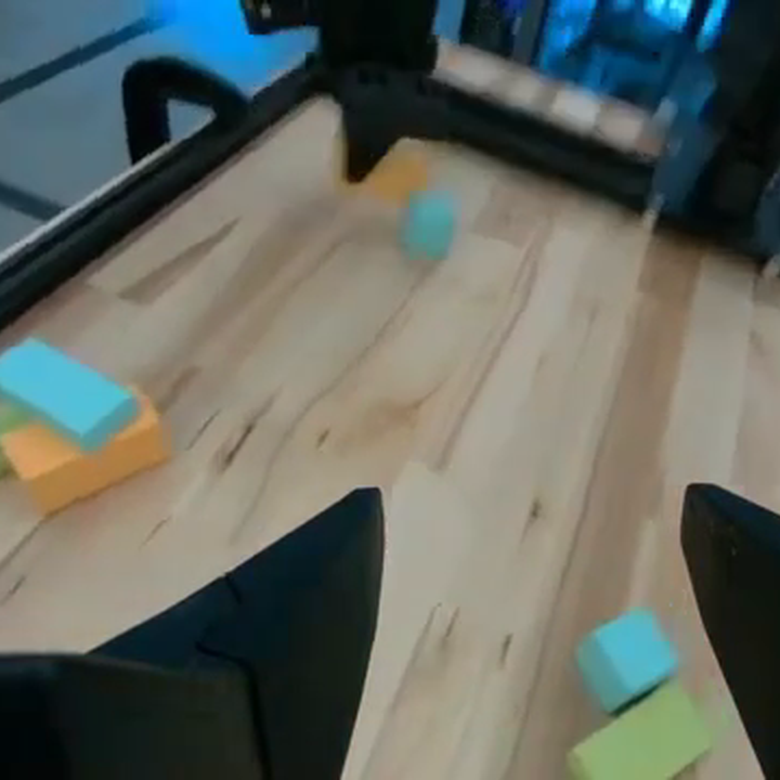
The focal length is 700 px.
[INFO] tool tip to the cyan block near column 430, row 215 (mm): 392
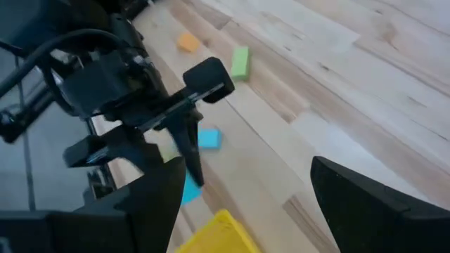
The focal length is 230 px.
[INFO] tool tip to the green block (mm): 353
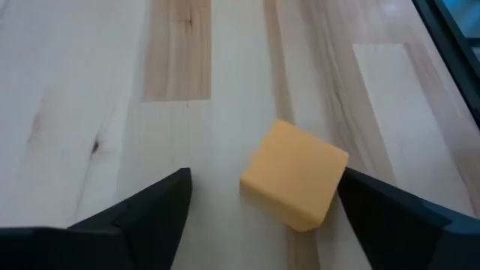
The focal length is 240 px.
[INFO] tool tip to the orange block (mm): 27
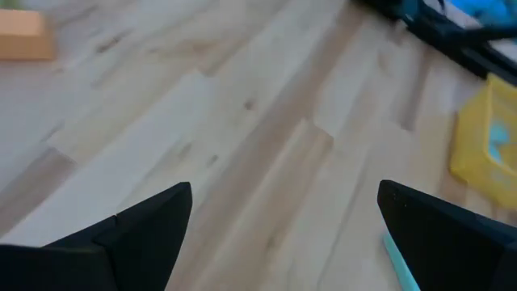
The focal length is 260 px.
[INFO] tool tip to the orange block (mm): 266
